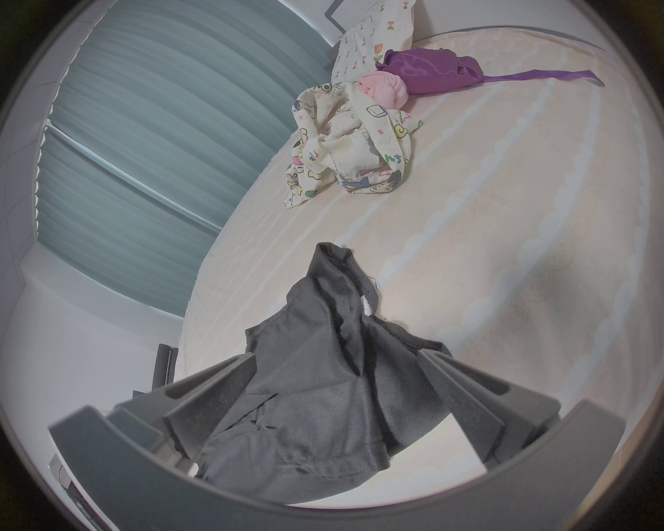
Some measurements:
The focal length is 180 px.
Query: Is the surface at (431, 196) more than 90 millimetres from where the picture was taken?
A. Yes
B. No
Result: A
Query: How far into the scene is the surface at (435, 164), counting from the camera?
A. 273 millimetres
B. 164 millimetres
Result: B
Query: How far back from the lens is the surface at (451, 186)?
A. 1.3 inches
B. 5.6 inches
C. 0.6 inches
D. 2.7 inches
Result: B
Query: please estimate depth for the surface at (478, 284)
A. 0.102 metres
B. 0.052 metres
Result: A
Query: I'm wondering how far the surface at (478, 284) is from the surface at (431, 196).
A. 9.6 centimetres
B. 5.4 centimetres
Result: A
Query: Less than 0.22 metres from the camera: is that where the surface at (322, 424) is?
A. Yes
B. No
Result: A
